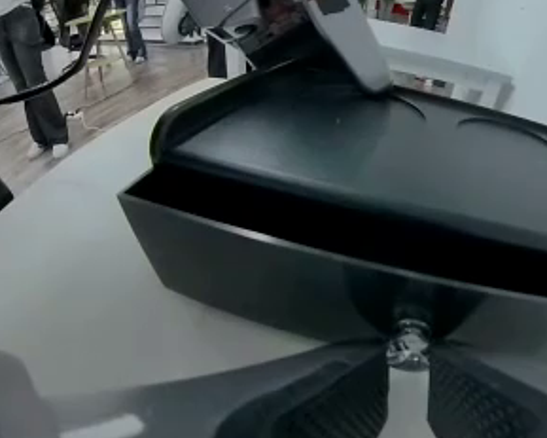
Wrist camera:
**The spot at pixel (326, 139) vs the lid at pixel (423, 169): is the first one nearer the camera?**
No

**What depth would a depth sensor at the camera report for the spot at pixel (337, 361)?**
3.2 inches

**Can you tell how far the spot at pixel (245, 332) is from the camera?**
5.5 inches

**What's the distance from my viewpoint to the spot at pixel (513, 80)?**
23.1 inches

